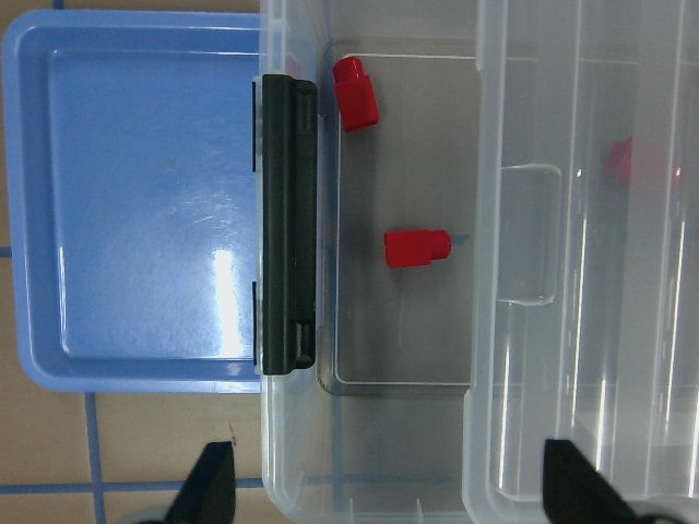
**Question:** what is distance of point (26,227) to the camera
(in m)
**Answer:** Approximately 0.445 metres

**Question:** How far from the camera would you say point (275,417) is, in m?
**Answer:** Approximately 0.317 metres

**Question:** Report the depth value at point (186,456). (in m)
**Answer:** Approximately 0.497 metres

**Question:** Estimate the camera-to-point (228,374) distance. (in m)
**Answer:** Approximately 0.472 metres

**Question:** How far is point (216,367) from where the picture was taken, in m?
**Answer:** Approximately 0.480 metres

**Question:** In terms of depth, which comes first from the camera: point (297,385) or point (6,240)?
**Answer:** Point (297,385)

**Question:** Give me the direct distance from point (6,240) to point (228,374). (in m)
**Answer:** Approximately 0.243 metres

